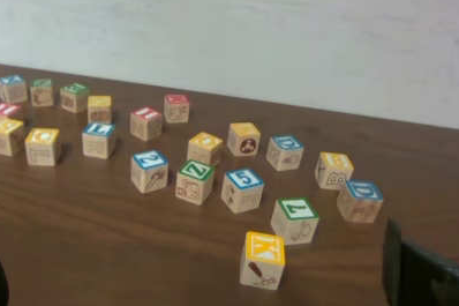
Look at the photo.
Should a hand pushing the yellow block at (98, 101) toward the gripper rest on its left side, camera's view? Yes
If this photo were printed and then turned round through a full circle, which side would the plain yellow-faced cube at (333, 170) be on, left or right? Right
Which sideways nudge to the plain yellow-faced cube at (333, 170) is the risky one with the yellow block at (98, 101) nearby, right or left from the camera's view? Left
